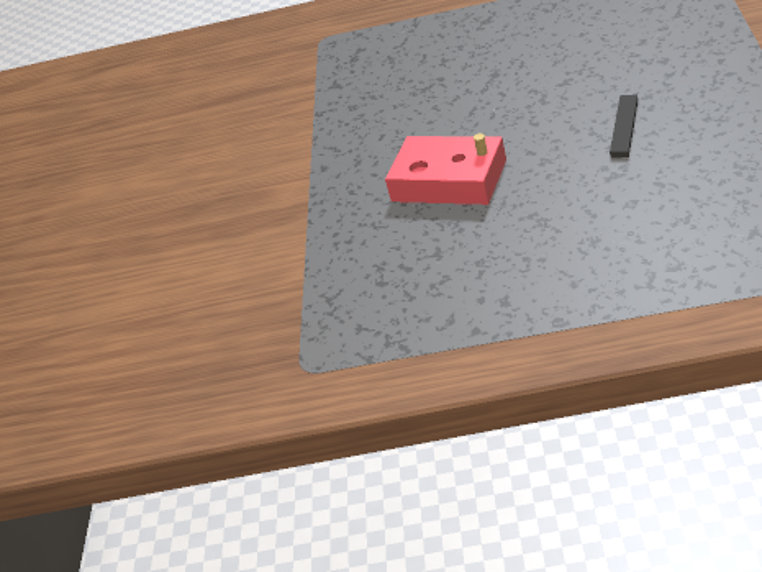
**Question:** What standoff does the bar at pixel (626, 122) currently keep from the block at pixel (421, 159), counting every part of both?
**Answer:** about 0.077 m

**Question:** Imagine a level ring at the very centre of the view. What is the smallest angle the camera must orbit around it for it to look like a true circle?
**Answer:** about 50 degrees

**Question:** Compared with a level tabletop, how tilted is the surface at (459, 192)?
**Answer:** about 90 degrees

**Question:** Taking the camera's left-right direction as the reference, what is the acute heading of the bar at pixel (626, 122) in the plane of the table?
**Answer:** about 75 degrees

